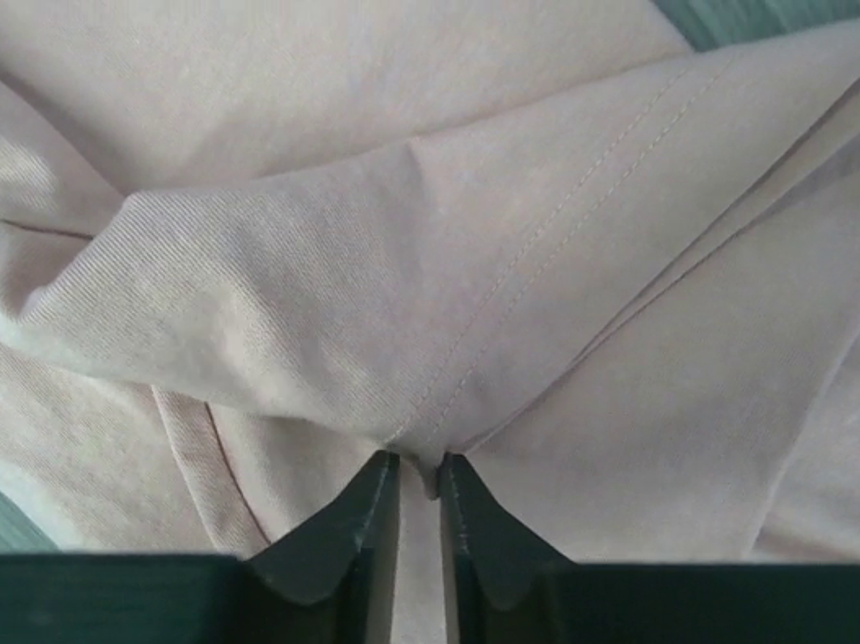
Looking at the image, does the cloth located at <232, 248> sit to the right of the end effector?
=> No.
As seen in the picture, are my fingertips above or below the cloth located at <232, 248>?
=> In the picture, the fingertips are below the cloth located at <232, 248>.
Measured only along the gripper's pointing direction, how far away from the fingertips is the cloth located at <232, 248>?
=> About 0.8 inches along the axis.
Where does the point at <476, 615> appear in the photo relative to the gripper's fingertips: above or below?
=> In the photo, the point at <476, 615> is below the gripper's fingertips.
